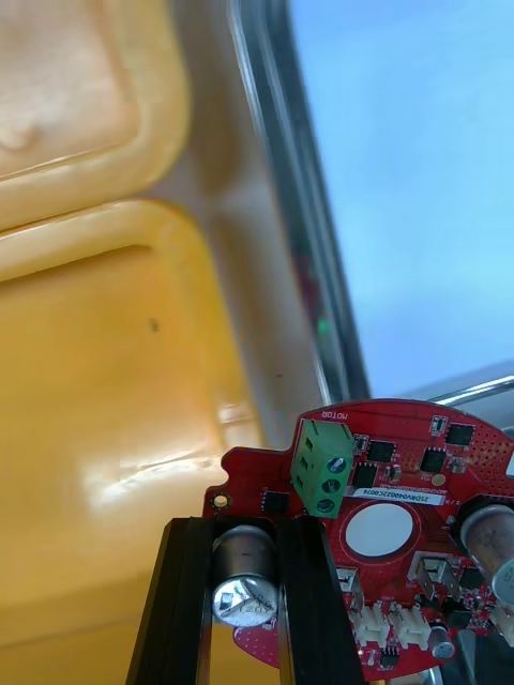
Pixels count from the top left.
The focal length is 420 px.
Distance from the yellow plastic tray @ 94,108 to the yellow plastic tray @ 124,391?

14.2 cm

